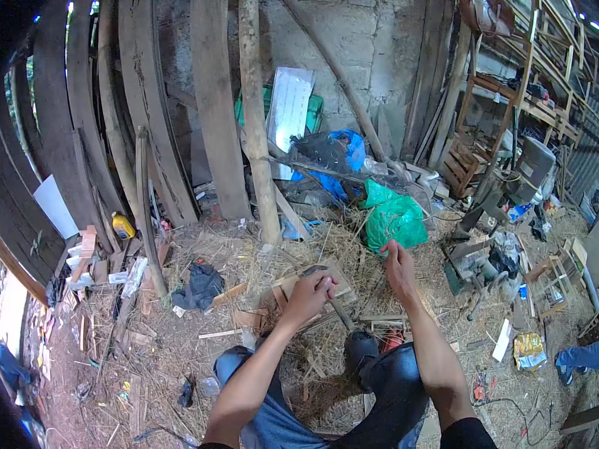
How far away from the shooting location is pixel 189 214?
47.59 inches

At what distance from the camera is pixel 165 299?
35.76 inches

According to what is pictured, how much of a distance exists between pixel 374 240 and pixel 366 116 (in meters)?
0.83

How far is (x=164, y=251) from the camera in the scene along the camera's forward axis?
1.10 meters

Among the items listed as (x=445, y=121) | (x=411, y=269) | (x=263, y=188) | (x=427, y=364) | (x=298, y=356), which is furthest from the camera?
(x=445, y=121)

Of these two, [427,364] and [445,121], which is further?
[445,121]

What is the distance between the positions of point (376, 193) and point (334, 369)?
77.5cm

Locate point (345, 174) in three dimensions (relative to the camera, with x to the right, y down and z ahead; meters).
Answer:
(0.221, -0.245, 1.096)

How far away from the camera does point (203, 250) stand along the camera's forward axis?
110.8cm

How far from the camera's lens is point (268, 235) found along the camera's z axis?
40.87 inches

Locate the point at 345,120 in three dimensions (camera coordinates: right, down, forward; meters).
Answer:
(0.296, -0.703, 1.425)

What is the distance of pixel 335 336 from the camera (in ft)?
2.63

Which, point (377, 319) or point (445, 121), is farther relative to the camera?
point (445, 121)

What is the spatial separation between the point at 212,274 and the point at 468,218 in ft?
3.90

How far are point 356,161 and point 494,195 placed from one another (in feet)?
2.58

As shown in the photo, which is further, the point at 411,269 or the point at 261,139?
the point at 261,139

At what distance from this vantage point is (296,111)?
1.20m

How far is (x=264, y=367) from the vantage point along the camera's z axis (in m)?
0.32

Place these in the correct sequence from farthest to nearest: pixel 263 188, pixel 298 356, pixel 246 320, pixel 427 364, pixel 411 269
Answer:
pixel 263 188 > pixel 246 320 > pixel 298 356 > pixel 411 269 > pixel 427 364

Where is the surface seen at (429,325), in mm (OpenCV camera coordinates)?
(230, 182, 337)

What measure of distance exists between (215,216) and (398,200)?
1.00 meters

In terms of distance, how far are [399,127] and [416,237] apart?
909 millimetres

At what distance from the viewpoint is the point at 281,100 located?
117.7 centimetres
